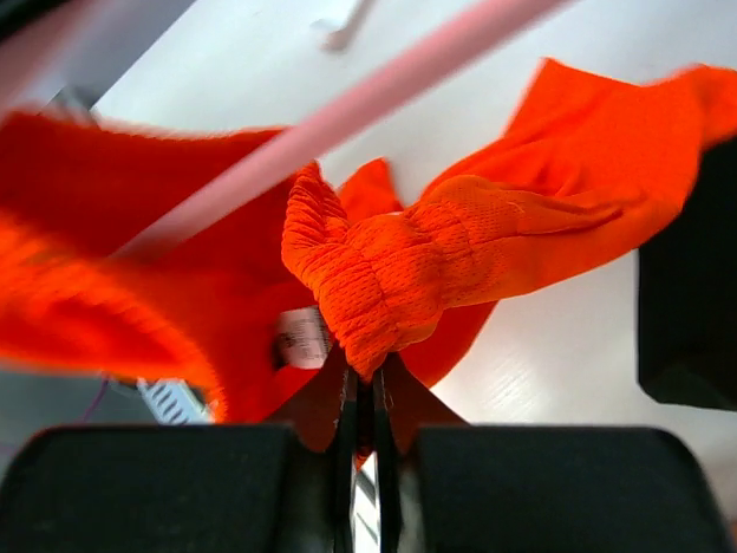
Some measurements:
In camera coordinates, the spot at <229, 56> has a depth of 20 inches.
Measured from the camera, the spot at <64, 63> is 21 inches away.
Judging by eye, the spot at <386, 421> is 3 inches from the camera.
In this photo, of the spot at <266, 125> and the spot at <155, 481>, the one closer to the camera is the spot at <155, 481>.
The distance from the camera to the spot at <568, 362> comes out to 15 inches.
From the lens, the spot at <160, 71> is about 21 inches away.
